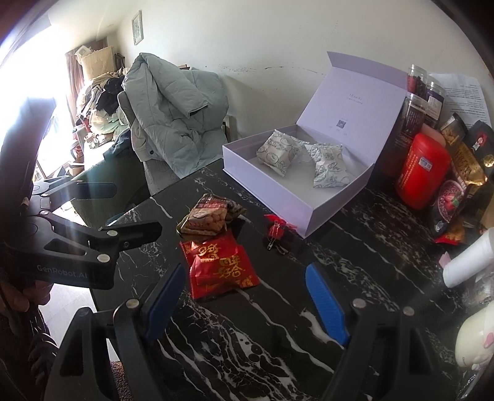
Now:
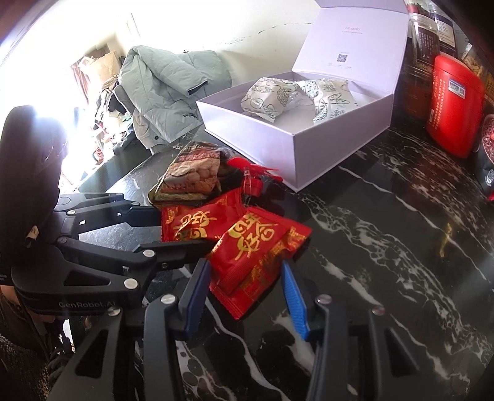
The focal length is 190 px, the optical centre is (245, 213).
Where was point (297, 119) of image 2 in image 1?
[299, 174]
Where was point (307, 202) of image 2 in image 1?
[311, 246]
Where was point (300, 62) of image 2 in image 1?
[305, 118]
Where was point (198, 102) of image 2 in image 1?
[224, 147]
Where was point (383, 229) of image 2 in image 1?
[354, 263]
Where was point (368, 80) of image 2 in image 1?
[358, 148]
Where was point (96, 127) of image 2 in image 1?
[79, 123]
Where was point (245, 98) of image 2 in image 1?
[262, 150]
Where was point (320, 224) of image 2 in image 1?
[319, 260]
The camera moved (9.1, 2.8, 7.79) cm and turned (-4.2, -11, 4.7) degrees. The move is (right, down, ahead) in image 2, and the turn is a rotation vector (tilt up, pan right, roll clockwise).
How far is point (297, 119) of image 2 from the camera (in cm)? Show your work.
Same point in image 1: (299, 174)
Lens distortion: too large to triangulate
Depth by eye ≈ 26.0 cm
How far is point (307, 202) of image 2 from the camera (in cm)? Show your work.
Same point in image 1: (311, 246)
Lens distortion: small
Corrected for the turn = (311, 246) rotated by (4.2, 11, -4.7) degrees = (357, 227)
Disparity in x = 357 - 307 = 50 px
Pixels from centre = 357 - 245 = 112 px
Depth = (focal length · move right - pixels from centre · move ahead) / disparity = (190 · 9.1 - 112 · 7.79) / 50 = (1729 - 872.48) / 50 = 856.52 / 50 = 17.1 cm
